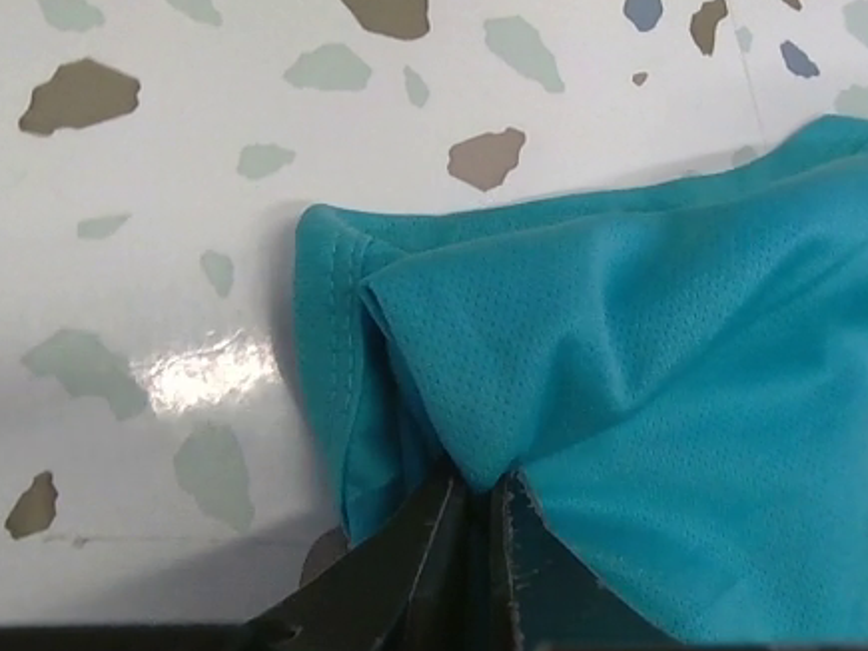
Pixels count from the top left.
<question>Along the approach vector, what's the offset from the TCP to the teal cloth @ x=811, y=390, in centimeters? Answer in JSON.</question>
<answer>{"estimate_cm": 3.0}</answer>
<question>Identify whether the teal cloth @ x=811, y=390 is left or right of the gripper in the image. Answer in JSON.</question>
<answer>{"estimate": "right"}</answer>
